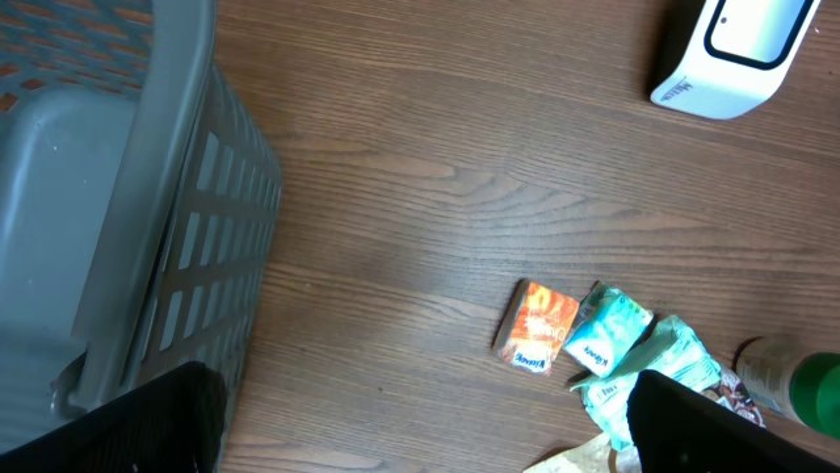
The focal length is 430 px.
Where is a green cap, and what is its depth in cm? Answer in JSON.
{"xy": [815, 382], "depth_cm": 33.5}
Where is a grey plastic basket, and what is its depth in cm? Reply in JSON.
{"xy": [141, 168], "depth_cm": 11.5}
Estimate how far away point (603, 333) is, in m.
0.38
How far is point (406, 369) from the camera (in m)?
0.40
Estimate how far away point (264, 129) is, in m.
0.40
